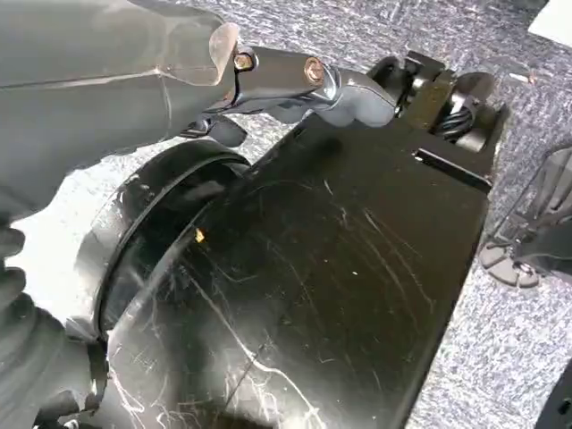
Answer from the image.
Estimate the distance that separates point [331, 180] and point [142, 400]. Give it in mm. 76 millimetres.
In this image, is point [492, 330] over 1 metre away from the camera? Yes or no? No.
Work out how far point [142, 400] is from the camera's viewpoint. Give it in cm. 8.9 centimetres.
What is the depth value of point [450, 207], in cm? 11.4 centimetres.
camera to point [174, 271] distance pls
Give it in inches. 3.8 inches.
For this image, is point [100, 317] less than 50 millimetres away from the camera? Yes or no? No.
